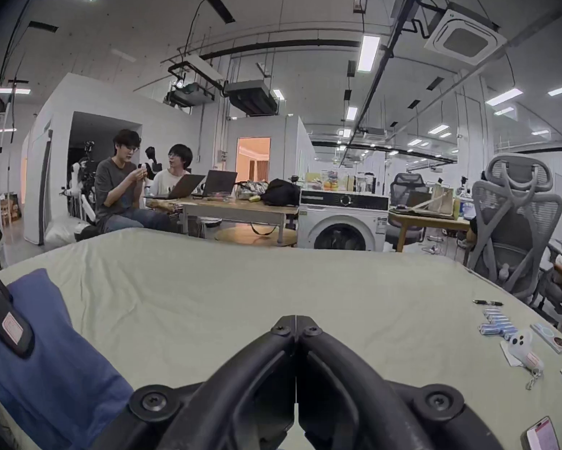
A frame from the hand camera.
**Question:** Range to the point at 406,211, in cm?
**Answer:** 117.0

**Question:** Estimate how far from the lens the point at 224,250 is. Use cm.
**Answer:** 90.3

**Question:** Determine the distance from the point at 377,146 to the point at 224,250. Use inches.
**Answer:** 325.7

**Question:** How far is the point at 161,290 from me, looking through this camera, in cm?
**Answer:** 49.3

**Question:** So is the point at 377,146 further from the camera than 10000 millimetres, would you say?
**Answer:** No

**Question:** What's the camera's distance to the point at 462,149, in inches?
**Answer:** 167.4

